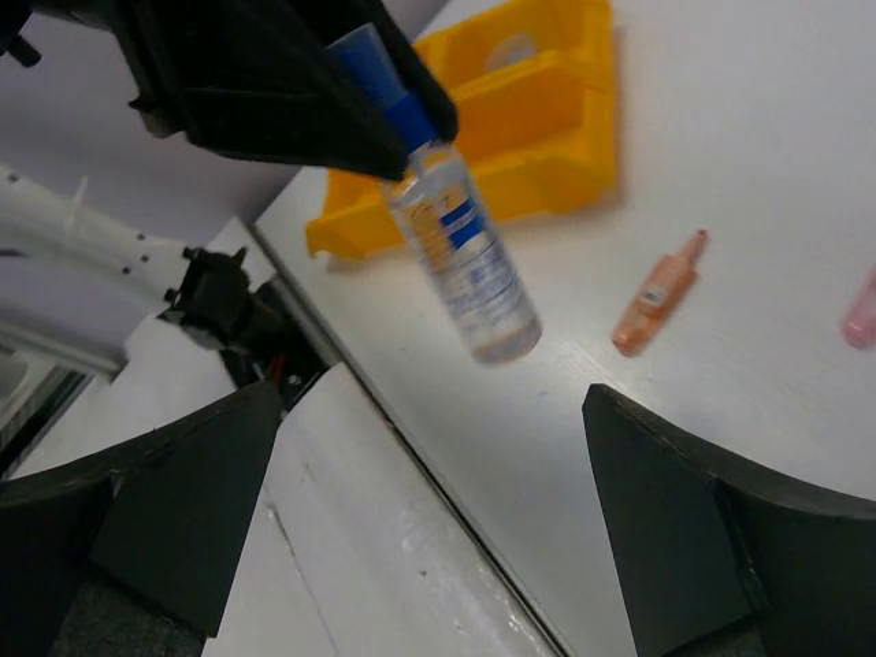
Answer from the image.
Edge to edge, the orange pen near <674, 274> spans 2.8 centimetres.
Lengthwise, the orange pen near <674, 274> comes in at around 11.3 centimetres.
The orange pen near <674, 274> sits 40.3 centimetres from the camera.
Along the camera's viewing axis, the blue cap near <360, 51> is 17.0 centimetres out.
